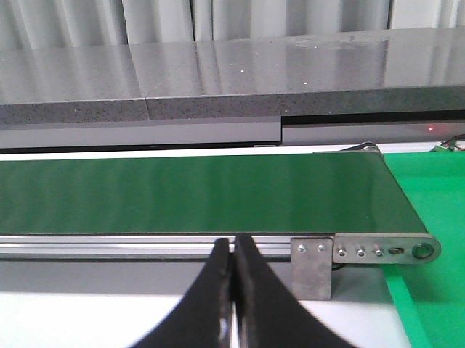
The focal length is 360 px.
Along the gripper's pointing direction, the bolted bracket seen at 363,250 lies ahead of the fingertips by 14.8 cm.
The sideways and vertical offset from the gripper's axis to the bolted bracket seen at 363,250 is 10.2 cm right and 9.3 cm down.
